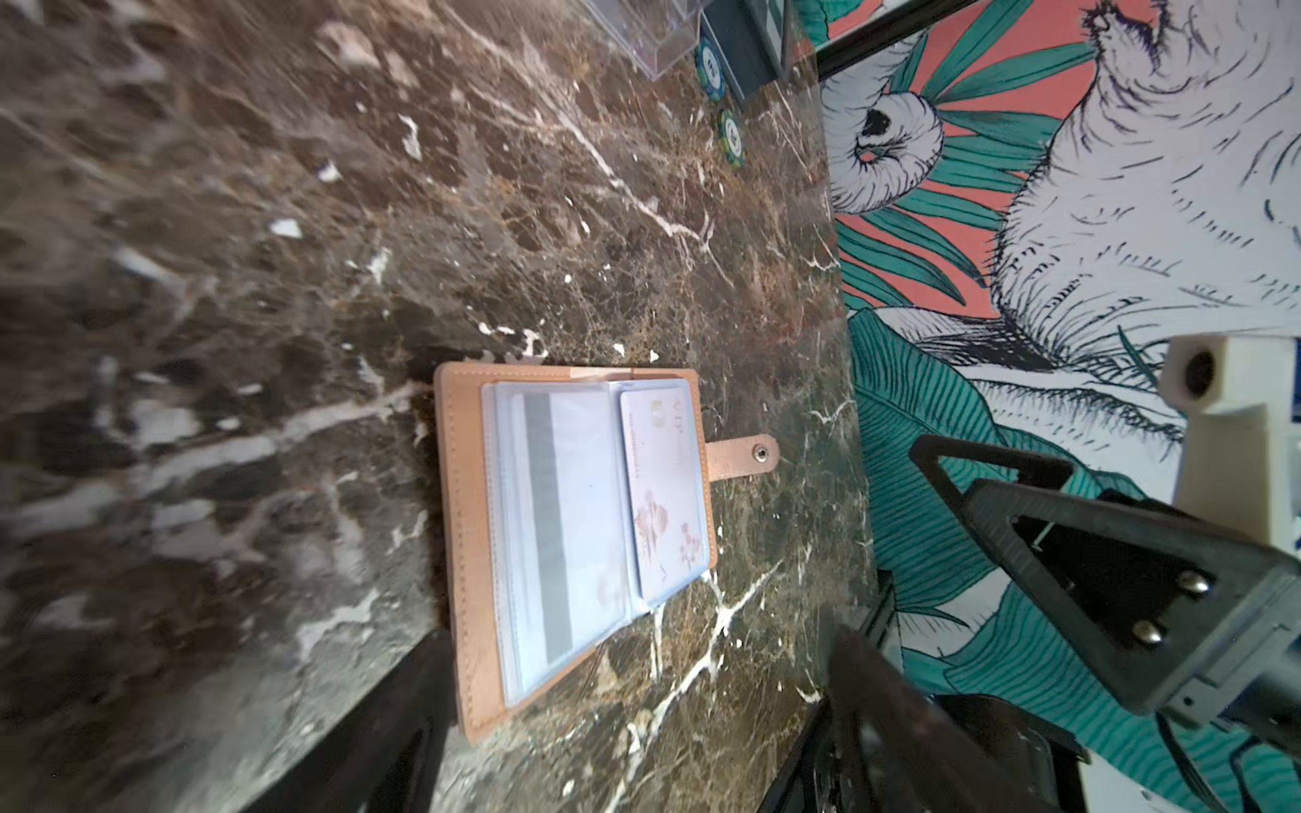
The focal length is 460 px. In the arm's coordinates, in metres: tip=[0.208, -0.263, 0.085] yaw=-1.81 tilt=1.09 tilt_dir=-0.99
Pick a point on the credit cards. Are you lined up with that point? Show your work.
Credit cards: at (598, 507)
Where the gripper would land if lowered vertically: (451, 616)
Error right in the image ≈ 0.059 m
Error up in the image ≈ 0.030 m
Image right, in the arm's axes = (cos(yaw), sin(yaw)) = (cos(-1.81), sin(-1.81)) = (-0.237, -0.972)
Image up, in the arm's axes = (-sin(yaw), cos(yaw)) = (0.972, -0.237)
Move = error right * image right + error up * image up = 0.059 * (-0.237, -0.972) + 0.030 * (0.972, -0.237) = (0.015, -0.064) m
Target = tip + move = (0.208, -0.263) + (0.015, -0.064) = (0.223, -0.327) m
Length of the move = sqrt(0.015^2 + (-0.064)^2) = 0.066 m
Lined up (within 0.02 m)? 0.066 >= 0.02, so no
